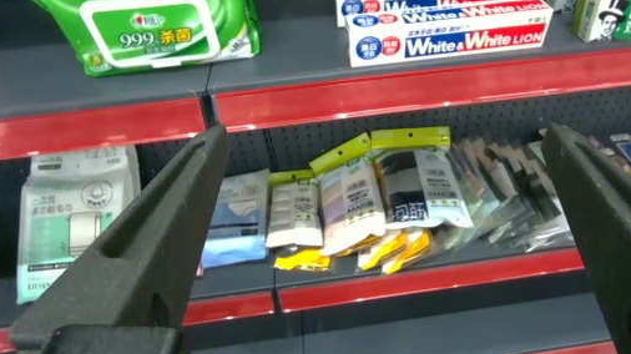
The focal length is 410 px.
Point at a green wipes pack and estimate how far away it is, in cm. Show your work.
Position in the image: (155, 10)
Endpoints: (55, 19), (252, 3)
Apparent size = sqrt((252 - 55)^2 + (19 - 3)^2) = 198 px
Physical size: about 18.3 cm
Distance from the camera = focal length * physical size / apparent size = 410 * 18.3 / 198 = 37.9 cm
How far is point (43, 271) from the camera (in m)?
0.699
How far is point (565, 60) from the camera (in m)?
0.429
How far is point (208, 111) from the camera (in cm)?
42.8
